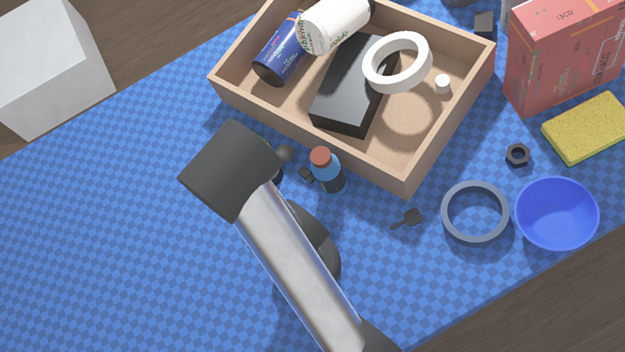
How far back from the lens is the block seen at (x=483, y=24) (centimetres)?
Answer:
Around 99.2 cm.
How far back from the lens is the box seen at (x=561, y=51) (centimetres)?
Answer:
Around 80.2 cm.
How far back from the lens is the can seen at (x=280, y=54) (centimetres)?
Answer:
Around 100.7 cm.
How far back from the lens is the spot at pixel (x=35, y=17) (centimetres)?
Answer:
Around 208.2 cm.
